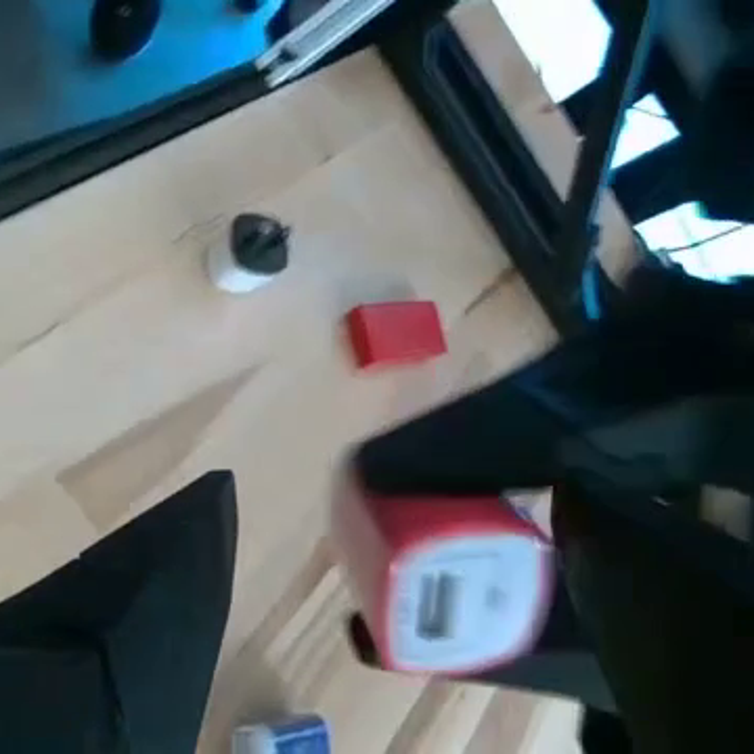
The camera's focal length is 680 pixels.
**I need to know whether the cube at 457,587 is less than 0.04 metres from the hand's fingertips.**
yes

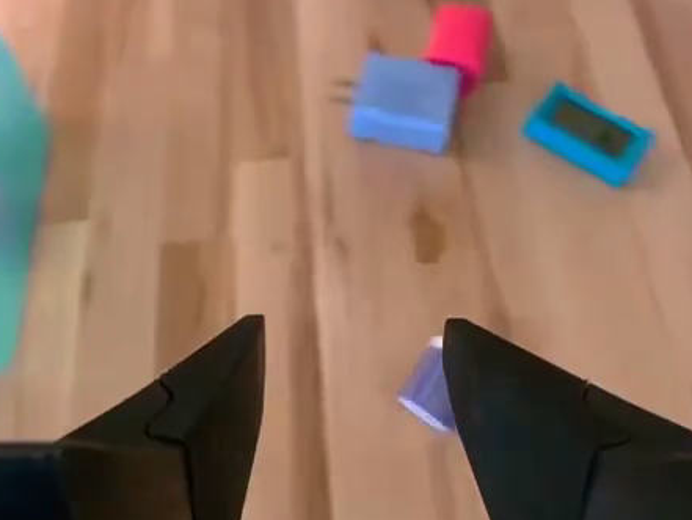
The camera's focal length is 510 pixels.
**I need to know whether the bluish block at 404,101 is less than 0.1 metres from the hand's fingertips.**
no

